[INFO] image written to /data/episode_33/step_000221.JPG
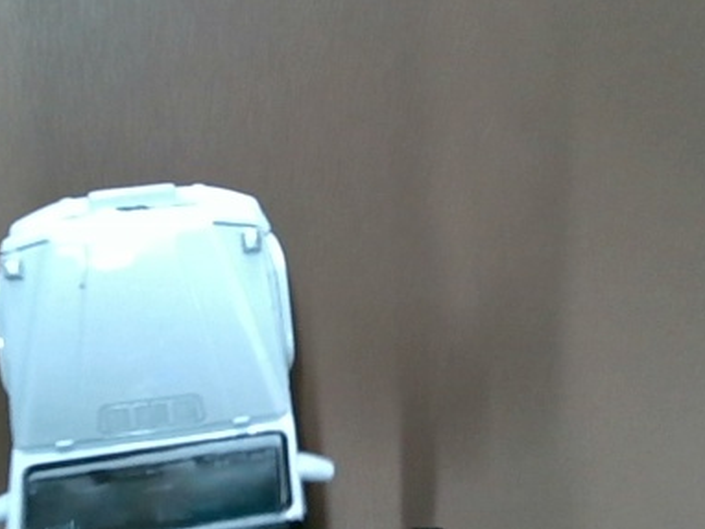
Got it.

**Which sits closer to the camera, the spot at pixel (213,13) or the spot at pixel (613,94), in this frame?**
The spot at pixel (213,13).

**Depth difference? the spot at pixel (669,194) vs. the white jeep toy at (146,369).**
Roughly 0.047 m.

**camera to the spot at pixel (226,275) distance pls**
Roughly 0.127 m.

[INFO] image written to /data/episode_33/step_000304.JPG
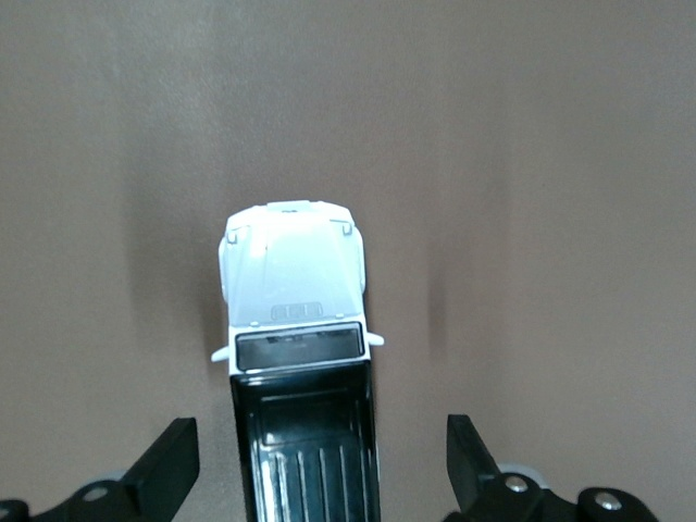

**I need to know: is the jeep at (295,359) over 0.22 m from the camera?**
Nope.

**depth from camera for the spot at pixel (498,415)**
Roughly 0.195 m.

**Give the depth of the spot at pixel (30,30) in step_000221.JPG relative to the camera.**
Roughly 0.133 m.

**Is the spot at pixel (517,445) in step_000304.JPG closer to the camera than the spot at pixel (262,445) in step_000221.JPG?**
Nope.

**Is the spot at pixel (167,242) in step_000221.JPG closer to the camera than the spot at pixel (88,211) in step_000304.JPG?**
Yep.

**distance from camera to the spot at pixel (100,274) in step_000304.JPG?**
Roughly 0.163 m.

